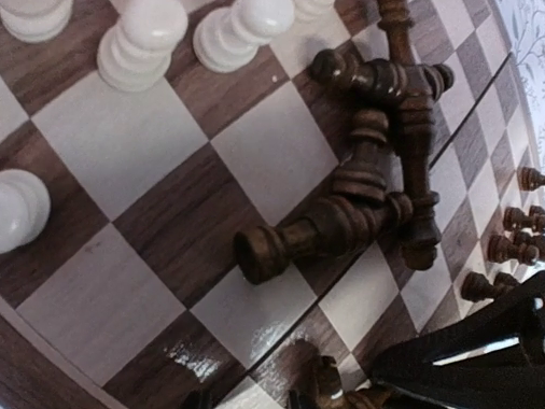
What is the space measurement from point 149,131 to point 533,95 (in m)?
0.341

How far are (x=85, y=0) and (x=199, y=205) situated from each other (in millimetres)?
57

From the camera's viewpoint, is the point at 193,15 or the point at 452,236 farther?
the point at 452,236

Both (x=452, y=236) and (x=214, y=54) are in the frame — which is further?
(x=452, y=236)

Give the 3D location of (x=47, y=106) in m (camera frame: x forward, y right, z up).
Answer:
(0.067, -0.048, 0.022)

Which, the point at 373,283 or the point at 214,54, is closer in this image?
the point at 214,54

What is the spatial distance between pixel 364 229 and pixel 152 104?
62 mm

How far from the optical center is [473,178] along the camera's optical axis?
0.158 metres

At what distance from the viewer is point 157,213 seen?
8.3 centimetres

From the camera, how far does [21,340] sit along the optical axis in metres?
0.066

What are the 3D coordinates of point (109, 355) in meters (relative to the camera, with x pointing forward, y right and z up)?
(0.078, -0.039, -0.037)

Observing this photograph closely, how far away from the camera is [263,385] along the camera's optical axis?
0.337ft

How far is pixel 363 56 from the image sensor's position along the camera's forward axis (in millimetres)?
114

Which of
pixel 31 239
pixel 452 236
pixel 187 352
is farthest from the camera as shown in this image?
pixel 452 236

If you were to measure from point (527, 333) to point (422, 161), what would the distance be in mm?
78

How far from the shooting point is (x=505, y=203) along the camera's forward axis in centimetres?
18.4

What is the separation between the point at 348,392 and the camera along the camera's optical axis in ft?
0.386

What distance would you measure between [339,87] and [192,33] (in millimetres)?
43

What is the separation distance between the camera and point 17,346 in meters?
0.066

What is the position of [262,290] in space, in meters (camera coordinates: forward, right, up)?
(0.099, -0.003, -0.024)

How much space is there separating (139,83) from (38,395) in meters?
0.078

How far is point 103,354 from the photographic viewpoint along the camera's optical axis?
0.253ft

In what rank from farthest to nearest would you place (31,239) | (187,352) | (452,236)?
1. (452,236)
2. (187,352)
3. (31,239)
